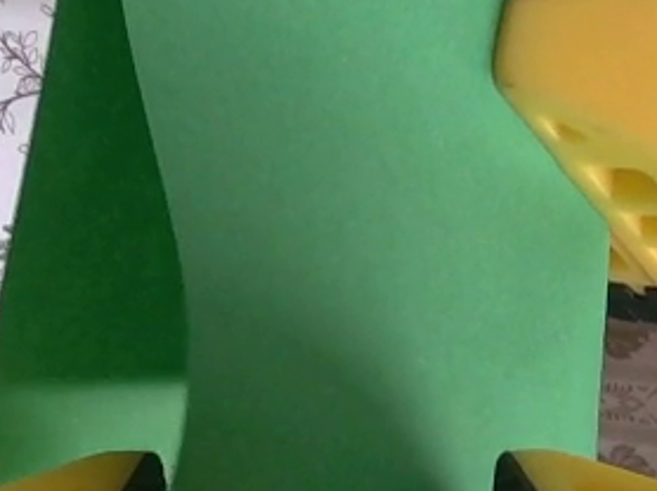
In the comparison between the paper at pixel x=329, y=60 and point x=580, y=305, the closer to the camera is the paper at pixel x=329, y=60.
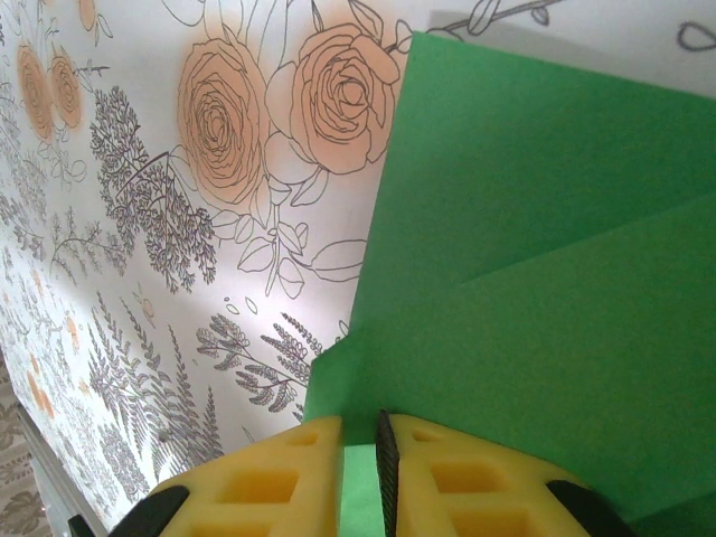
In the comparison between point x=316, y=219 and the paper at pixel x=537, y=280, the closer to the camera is the paper at pixel x=537, y=280.
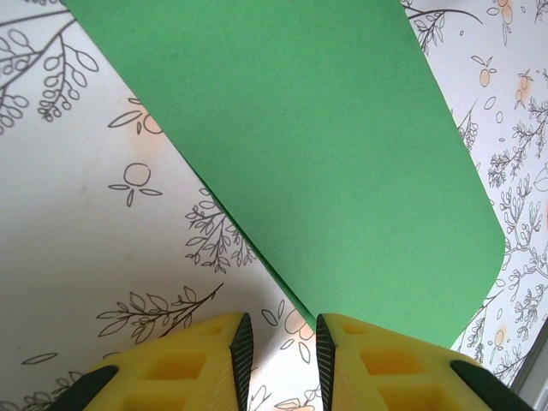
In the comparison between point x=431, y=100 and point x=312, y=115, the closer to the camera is point x=312, y=115.
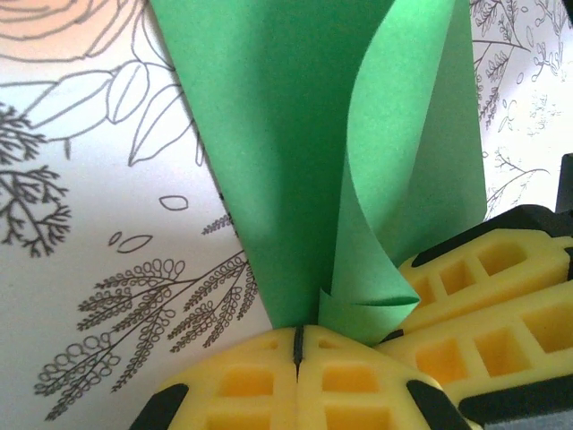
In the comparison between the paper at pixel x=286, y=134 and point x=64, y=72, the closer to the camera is point x=64, y=72.
